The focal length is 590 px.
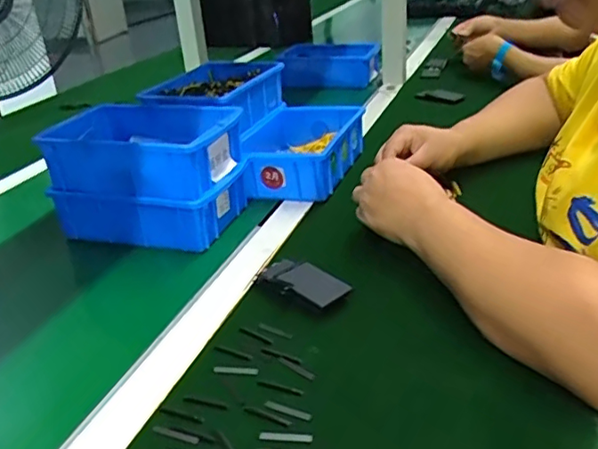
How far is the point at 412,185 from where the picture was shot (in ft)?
1.83

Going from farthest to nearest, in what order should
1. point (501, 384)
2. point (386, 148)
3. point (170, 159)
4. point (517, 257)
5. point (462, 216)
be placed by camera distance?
point (386, 148) → point (170, 159) → point (462, 216) → point (517, 257) → point (501, 384)

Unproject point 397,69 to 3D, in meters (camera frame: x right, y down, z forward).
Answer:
(0.231, -0.363, 1.385)

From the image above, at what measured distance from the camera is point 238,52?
2130mm

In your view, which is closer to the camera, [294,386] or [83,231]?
[294,386]

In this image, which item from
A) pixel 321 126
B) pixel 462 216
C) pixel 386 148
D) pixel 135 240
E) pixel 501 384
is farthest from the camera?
pixel 321 126

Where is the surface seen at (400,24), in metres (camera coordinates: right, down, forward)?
(0.210, -0.412, 1.217)

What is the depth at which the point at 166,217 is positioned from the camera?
62.4 centimetres

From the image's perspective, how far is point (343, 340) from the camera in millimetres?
472

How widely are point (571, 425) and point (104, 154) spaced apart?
1.601 ft

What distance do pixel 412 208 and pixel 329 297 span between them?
4.61 inches

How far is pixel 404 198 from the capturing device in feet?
1.83

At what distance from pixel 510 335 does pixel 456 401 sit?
2.66 inches

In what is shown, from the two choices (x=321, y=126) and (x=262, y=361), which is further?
(x=321, y=126)

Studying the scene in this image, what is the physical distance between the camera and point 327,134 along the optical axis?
91.2 centimetres

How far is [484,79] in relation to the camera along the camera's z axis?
1497mm

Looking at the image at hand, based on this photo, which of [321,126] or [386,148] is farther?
[321,126]

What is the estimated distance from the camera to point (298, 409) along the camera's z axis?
0.41 metres

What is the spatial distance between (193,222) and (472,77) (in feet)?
3.72

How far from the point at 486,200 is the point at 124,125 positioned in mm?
512

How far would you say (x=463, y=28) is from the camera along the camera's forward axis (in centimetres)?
200.4

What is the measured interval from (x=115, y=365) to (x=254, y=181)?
27.7 centimetres

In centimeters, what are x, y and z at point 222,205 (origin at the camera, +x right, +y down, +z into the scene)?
(-8.8, -2.2, 68.4)
